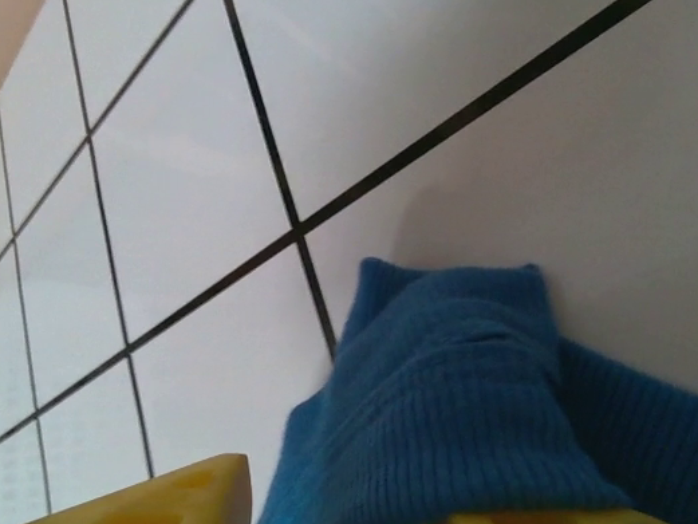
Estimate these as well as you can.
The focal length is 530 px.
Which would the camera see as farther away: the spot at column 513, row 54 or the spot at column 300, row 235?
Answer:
the spot at column 300, row 235
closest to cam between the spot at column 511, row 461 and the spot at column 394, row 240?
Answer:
That would be the spot at column 511, row 461.
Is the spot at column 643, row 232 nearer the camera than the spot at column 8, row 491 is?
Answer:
yes
